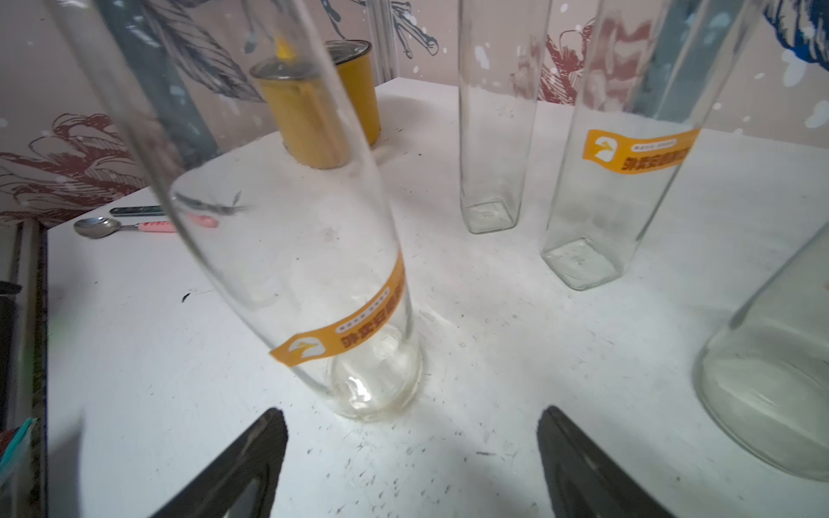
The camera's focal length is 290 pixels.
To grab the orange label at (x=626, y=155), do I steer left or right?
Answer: Right
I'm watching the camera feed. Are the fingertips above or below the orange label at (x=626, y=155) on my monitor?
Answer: Below
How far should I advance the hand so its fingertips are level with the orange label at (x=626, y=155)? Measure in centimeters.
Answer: 10.8 centimetres
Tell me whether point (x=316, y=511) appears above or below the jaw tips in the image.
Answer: Below
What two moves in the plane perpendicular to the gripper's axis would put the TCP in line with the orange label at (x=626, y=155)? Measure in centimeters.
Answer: Right: 11.9 centimetres, up: 6.2 centimetres
